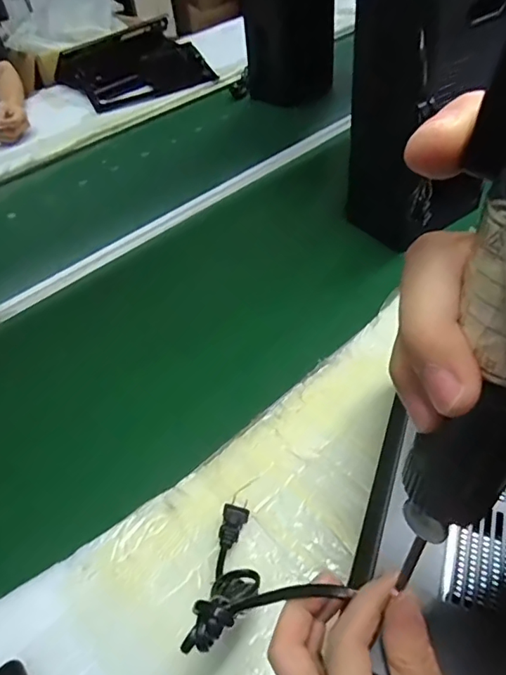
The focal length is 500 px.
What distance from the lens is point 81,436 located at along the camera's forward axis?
0.822 m

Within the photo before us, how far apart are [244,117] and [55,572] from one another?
1111 millimetres

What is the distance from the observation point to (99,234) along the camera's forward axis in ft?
3.552

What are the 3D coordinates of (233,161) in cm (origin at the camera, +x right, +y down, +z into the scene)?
(-4.6, -41.5, 117.9)

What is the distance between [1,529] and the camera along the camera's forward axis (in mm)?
745

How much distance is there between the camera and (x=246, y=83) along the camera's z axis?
1325mm

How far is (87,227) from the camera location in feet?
3.514

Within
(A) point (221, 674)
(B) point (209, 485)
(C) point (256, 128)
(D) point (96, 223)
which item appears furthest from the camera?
(C) point (256, 128)

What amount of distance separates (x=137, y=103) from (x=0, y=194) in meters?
0.499

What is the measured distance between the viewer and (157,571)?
464mm

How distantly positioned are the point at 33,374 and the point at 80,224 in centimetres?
38.6

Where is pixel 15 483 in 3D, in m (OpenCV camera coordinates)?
(-0.369, 0.227, 0.778)

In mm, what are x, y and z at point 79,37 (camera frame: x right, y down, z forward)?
(-574, -988, 1648)

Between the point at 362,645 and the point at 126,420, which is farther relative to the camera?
the point at 126,420

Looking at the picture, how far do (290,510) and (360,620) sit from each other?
10.57 inches

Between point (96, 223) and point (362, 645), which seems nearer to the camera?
point (362, 645)

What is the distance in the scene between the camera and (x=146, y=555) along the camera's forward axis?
476 mm

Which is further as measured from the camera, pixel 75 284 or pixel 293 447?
pixel 75 284

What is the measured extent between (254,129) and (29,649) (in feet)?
3.752

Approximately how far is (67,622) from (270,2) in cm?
125.8

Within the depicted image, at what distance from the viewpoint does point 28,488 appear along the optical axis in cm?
78.2

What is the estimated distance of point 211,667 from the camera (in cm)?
41.0

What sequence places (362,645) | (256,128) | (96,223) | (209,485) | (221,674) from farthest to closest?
(256,128) → (96,223) → (209,485) → (221,674) → (362,645)
